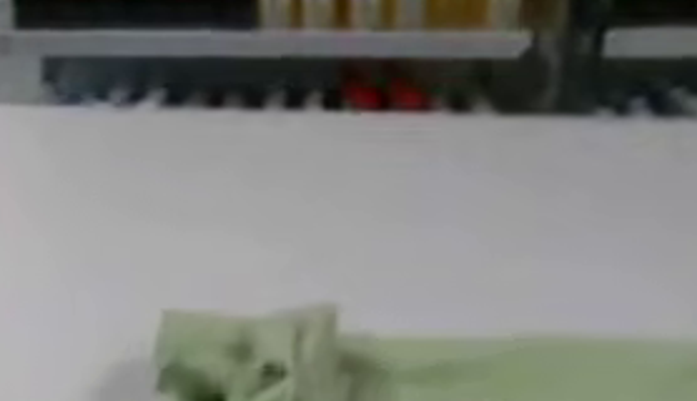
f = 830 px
Of point (623, 136) and point (555, 334), which sits deeper in the scene? point (623, 136)
Which of point (131, 196) or point (685, 63) is the shorter distance from the camera? point (131, 196)
So how far away from us is point (231, 41) in this picture? Measure in cm. Round it. Digits only. 132
